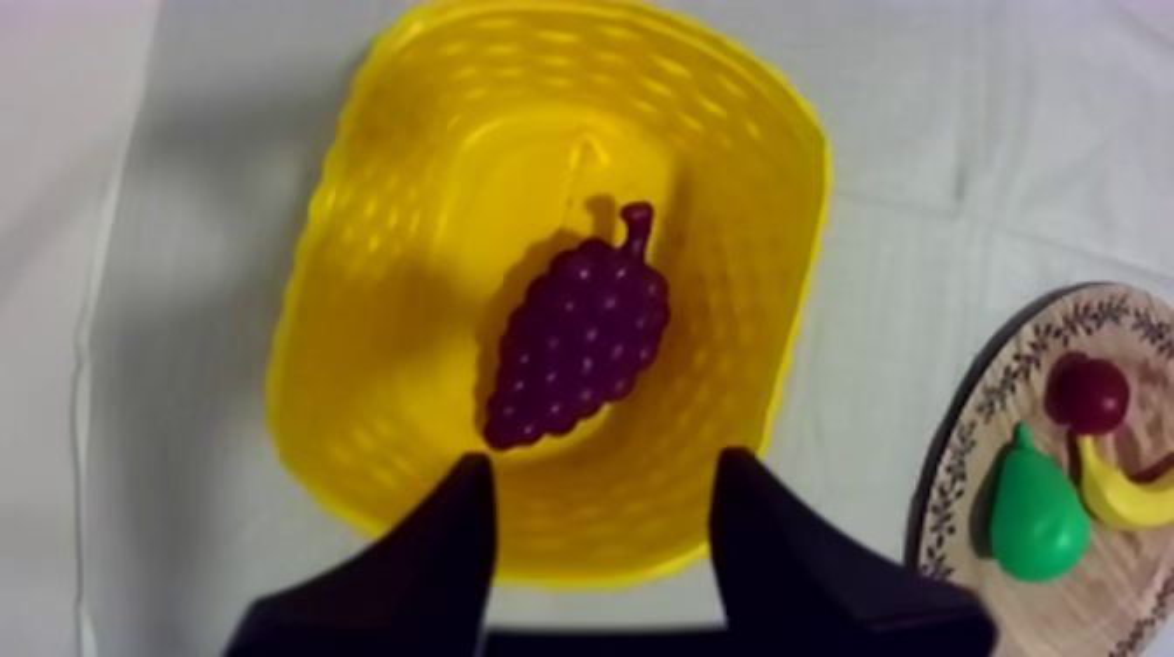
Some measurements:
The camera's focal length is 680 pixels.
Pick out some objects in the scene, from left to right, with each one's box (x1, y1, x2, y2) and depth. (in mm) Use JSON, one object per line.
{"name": "yellow plastic basket", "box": [267, 0, 830, 587], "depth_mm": 352}
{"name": "purple toy grape bunch", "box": [484, 203, 669, 449], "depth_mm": 311}
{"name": "decorated round plate", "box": [910, 285, 1174, 657], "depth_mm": 376}
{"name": "green toy pear", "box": [991, 423, 1092, 582], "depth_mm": 317}
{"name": "red toy apple", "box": [1048, 353, 1130, 435], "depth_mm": 337}
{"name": "yellow toy banana", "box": [1080, 435, 1174, 529], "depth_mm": 342}

